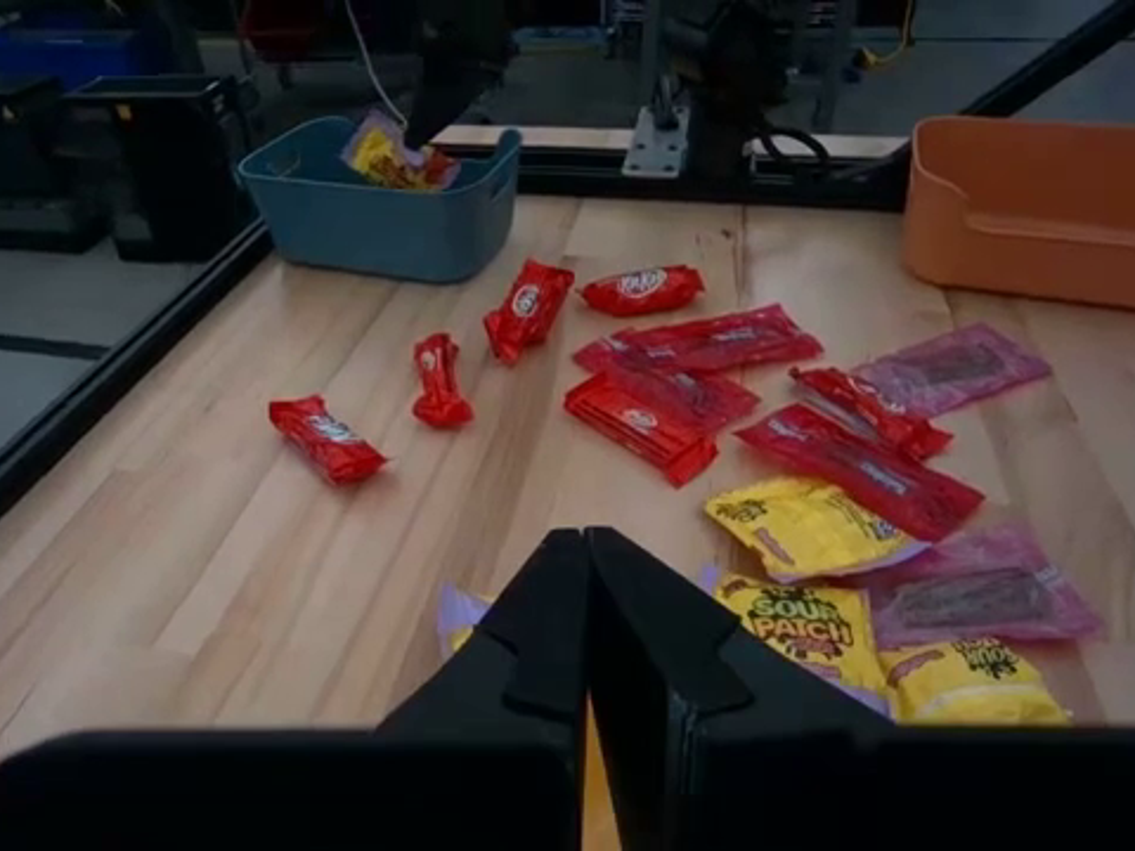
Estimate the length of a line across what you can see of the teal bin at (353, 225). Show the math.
Actual span ≈ 20.0 cm
Opposite edges: (249, 191), (511, 209)
Span in the image = √((511 - 249)² + (209 - 191)²) = 263 px
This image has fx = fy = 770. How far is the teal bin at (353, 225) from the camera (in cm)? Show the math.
Depth = focal length × actual span / span in the image = 770 × 20.0 / 263 = 58.6 cm
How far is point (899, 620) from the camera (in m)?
0.33
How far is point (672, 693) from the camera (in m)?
0.06
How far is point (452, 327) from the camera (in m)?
0.54
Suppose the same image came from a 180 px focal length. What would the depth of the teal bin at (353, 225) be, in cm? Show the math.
Depth = focal length × actual span / span in the image = 180 × 20.0 / 263 = 13.7 cm
